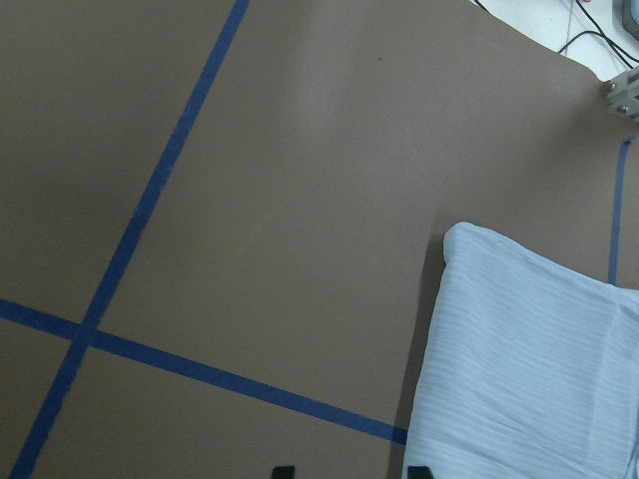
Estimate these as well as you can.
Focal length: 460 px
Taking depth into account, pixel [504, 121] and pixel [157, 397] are 371 millimeters apart.
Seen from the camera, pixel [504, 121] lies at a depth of 430 millimeters.
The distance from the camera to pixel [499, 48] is 452 millimeters.
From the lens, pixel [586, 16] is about 681 millimeters away.
